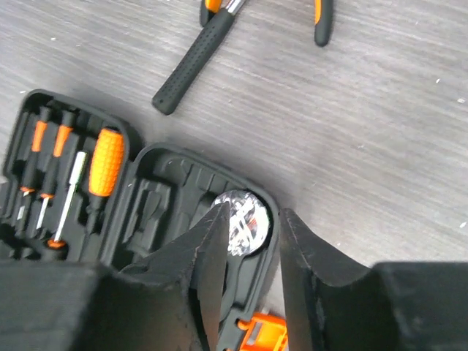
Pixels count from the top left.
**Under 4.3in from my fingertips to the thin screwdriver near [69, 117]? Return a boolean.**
false

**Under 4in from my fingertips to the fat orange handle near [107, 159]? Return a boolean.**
false

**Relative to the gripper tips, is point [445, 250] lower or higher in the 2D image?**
lower

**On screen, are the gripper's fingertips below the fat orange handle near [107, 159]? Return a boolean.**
true

